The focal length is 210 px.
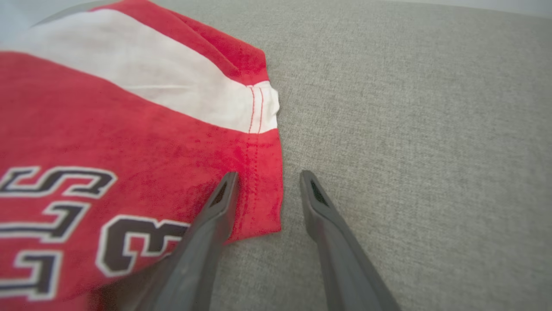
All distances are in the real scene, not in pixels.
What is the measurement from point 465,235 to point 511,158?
47 millimetres

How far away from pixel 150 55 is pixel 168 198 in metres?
0.072

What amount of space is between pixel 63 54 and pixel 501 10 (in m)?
0.297

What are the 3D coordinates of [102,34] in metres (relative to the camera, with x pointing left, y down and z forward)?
(0.078, -0.062, 0.091)

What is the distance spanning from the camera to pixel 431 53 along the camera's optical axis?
13.4 centimetres

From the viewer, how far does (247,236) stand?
9.3 centimetres

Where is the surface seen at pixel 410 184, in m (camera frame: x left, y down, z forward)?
(-0.061, 0.006, 0.094)

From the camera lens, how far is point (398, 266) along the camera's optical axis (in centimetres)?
8.1

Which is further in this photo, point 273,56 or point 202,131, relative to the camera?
point 273,56

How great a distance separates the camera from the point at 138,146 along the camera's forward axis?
0.085 m

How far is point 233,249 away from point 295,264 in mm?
29

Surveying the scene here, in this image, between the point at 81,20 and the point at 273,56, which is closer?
the point at 81,20

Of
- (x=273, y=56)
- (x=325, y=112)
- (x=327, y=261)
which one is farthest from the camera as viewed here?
(x=273, y=56)

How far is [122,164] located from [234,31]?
0.164 meters

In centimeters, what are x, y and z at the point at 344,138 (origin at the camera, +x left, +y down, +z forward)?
(-3.6, -1.8, 11.1)

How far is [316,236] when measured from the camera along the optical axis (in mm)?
80

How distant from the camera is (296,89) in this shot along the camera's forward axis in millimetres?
135

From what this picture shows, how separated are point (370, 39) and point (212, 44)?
0.113m

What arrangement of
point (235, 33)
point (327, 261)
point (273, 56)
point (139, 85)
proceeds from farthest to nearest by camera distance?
point (235, 33), point (273, 56), point (139, 85), point (327, 261)

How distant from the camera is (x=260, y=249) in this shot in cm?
9.3

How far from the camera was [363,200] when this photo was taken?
0.094 m

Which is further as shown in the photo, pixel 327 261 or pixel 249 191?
pixel 249 191

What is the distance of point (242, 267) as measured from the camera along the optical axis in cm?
9.1
